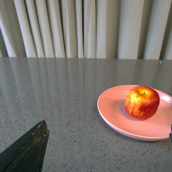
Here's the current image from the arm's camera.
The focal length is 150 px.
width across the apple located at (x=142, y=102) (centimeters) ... 7
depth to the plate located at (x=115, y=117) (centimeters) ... 34
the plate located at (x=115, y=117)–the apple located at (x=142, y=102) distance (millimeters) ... 74
